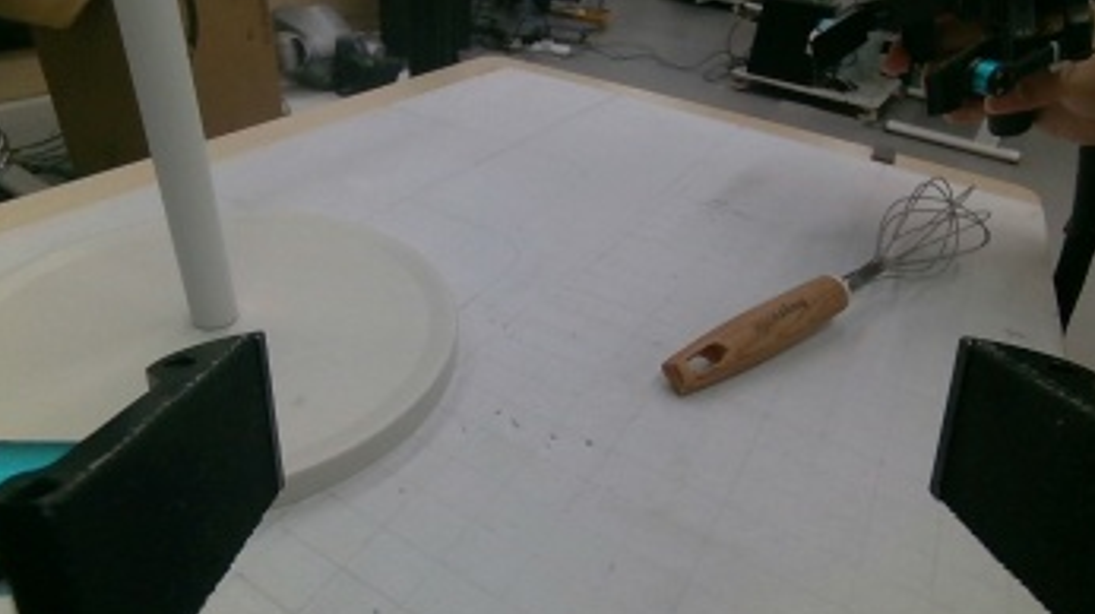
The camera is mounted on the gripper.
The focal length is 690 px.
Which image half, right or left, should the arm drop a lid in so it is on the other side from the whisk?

Left

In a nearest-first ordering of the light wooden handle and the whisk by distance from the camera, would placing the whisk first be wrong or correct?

Wrong

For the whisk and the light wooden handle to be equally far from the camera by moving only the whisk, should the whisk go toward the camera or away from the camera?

Toward the camera

